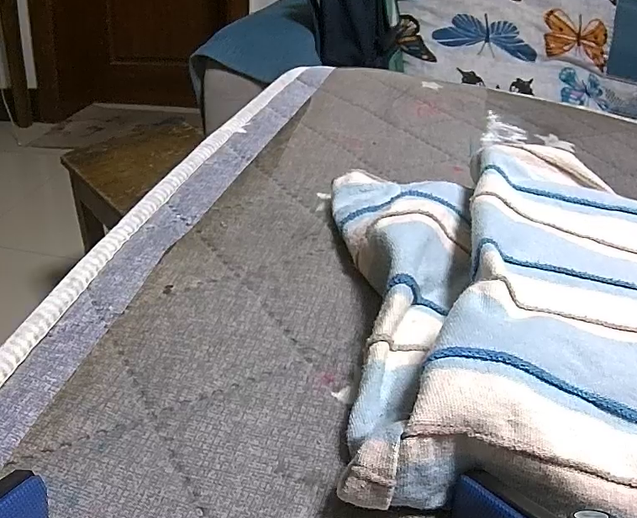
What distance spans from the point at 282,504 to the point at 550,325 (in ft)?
0.30

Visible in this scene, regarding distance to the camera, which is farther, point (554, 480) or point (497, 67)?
point (497, 67)

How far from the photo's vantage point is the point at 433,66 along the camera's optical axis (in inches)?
60.09

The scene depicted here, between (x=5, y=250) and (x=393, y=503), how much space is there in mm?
1608

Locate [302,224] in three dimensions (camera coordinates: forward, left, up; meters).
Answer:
(0.282, 0.007, 0.016)

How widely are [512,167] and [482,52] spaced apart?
1387 millimetres

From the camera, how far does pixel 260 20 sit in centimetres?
127.4

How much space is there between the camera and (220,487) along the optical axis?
15.7 cm

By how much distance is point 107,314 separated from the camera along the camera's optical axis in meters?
0.22

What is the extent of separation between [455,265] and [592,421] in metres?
0.09

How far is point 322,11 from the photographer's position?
121.9 centimetres

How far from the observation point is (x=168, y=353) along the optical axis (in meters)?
0.20

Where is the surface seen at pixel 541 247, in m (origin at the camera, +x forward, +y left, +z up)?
(0.218, -0.080, 0.005)

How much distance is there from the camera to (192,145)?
3.510 feet

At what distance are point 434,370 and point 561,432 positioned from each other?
0.04 meters

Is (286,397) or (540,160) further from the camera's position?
(540,160)

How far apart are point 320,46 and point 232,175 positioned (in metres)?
1.01

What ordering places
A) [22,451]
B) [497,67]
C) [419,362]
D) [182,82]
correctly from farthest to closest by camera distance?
[182,82] > [497,67] > [419,362] > [22,451]

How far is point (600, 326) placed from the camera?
0.596 feet

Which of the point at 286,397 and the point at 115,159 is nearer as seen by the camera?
the point at 286,397

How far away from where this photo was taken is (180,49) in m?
2.30

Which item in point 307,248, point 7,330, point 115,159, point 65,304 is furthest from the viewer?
point 7,330

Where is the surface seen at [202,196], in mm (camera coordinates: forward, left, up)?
(302, 55, 31)
